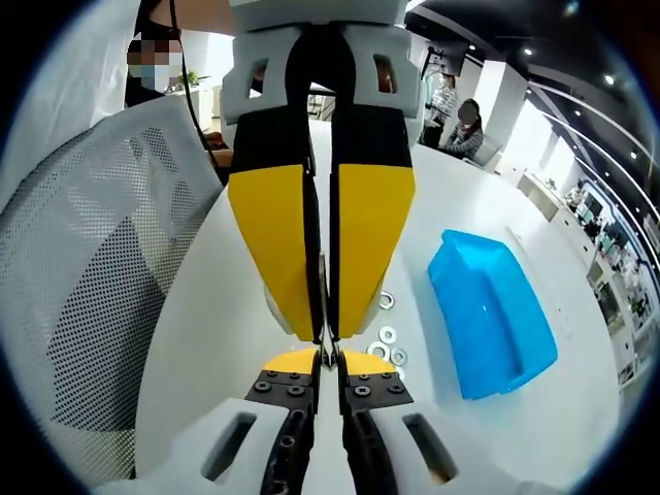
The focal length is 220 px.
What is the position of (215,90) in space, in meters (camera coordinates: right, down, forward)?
(-1.982, -2.762, 2.548)

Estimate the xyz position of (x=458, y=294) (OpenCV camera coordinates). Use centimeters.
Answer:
(11.6, 3.9, 17.2)

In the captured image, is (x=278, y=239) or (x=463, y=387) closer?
(x=278, y=239)

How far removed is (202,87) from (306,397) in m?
3.58

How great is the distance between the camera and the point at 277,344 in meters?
0.15

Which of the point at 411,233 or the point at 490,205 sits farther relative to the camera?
the point at 490,205

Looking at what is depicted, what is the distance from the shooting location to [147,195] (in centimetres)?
16.2

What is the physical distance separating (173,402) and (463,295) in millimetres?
246

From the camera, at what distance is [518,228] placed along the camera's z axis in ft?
1.32

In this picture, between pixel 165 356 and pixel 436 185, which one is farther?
pixel 436 185

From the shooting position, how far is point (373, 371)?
86 mm

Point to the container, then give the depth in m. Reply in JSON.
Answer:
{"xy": [493, 310], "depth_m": 0.203}

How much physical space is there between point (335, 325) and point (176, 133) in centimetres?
27.4

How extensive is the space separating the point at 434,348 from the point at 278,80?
8.28 inches

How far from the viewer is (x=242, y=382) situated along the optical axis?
121 millimetres

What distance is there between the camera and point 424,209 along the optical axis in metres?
0.33

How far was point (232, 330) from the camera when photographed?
14.6 centimetres

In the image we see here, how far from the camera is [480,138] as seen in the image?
4.900ft
